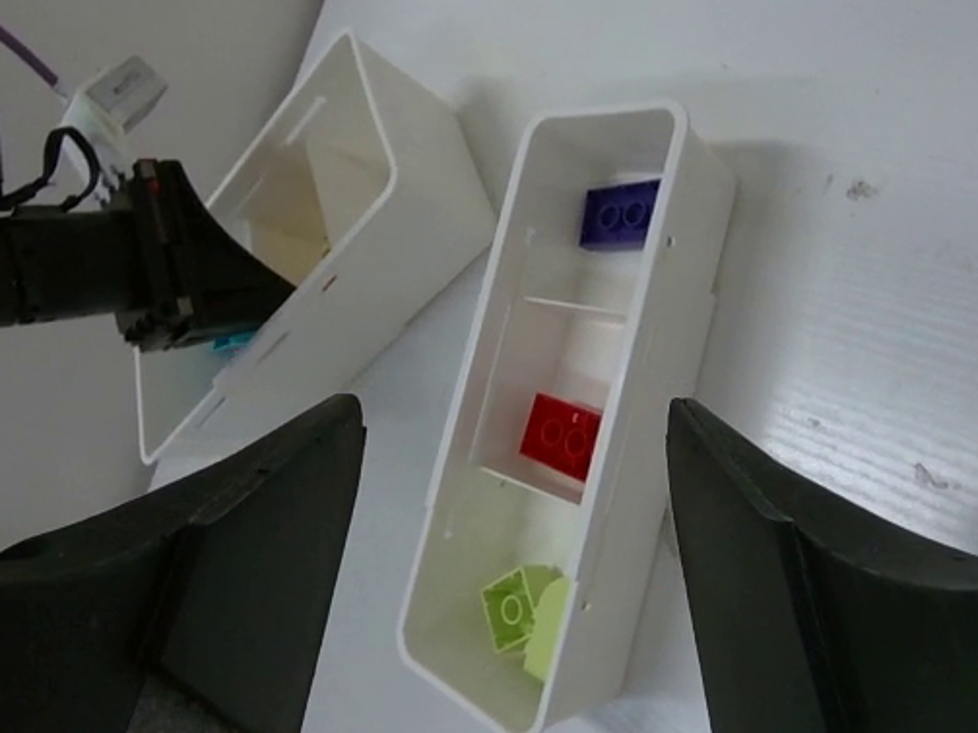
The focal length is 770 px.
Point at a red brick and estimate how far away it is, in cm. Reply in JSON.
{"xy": [561, 435], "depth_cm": 36.2}
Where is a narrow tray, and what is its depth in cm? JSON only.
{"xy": [680, 313], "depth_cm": 32.5}
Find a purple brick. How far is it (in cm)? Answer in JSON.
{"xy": [619, 212], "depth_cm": 38.5}
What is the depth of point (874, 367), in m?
0.30
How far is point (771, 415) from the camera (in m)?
0.32
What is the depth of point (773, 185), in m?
0.35
